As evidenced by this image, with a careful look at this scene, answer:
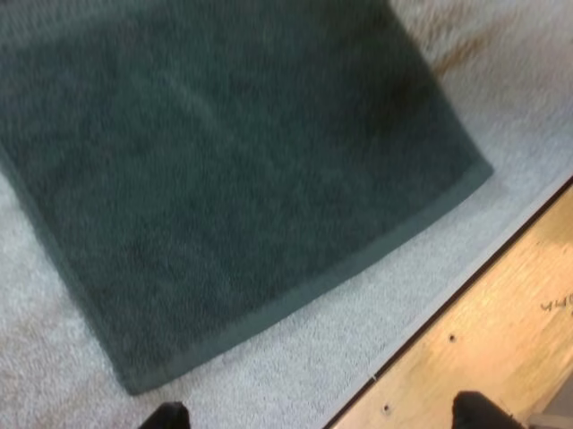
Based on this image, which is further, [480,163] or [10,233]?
[480,163]

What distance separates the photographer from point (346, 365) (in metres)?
0.344

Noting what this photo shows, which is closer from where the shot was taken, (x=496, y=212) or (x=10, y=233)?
(x=10, y=233)

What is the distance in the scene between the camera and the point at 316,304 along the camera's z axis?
34.7 centimetres

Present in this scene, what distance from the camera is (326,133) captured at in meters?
0.366

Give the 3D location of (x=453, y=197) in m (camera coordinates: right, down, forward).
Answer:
(0.110, -0.019, 0.391)

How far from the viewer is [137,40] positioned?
1.089 ft

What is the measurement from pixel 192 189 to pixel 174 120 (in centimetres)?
4.4

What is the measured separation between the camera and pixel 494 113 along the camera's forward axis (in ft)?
1.395

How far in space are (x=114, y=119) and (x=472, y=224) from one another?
0.254 meters

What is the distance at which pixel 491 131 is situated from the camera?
0.423 metres

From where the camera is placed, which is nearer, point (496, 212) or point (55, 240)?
point (55, 240)

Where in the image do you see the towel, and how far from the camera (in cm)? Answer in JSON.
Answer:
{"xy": [223, 162], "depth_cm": 33.8}

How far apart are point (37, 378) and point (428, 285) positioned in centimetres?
24.4

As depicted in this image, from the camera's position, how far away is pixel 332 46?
37.9 cm

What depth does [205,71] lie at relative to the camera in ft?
1.129

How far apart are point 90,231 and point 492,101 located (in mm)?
308

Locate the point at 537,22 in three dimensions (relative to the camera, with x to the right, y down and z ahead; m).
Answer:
(0.197, -0.167, 0.456)
